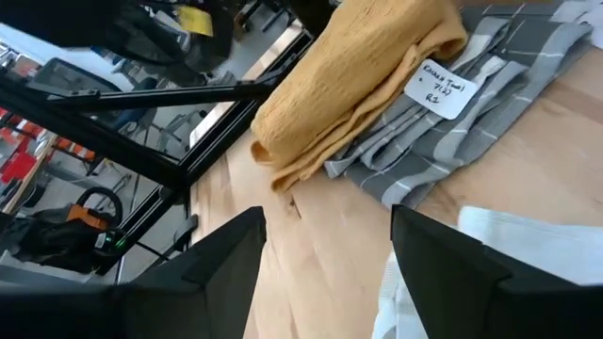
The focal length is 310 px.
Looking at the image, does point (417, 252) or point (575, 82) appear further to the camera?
point (575, 82)

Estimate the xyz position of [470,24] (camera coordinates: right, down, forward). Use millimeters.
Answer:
(159, -136, 283)

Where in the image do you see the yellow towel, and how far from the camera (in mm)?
(358, 65), 278 mm

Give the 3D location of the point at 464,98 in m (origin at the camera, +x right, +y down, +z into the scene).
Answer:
(0.130, -0.057, 0.242)

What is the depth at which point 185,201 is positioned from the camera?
0.528 meters

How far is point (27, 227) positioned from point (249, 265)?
0.640m

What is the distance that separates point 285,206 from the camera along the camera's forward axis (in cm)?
35.0

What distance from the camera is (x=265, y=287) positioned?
311 mm

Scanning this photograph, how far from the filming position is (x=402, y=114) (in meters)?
0.276

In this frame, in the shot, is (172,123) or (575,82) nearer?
(575,82)

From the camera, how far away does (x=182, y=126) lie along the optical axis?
2.815m

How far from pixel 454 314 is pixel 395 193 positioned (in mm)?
185

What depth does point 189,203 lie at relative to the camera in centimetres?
51.3

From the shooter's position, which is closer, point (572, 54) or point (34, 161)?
point (572, 54)

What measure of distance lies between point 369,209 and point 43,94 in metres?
0.438

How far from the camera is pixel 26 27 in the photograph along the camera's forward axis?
0.521ft

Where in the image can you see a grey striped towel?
(471,112)

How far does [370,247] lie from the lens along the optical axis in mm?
255

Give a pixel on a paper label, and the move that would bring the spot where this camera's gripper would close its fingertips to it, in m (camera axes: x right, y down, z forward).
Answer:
(438, 89), offset (0.105, -0.086, 0.145)

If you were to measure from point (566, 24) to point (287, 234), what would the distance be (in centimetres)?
29.4
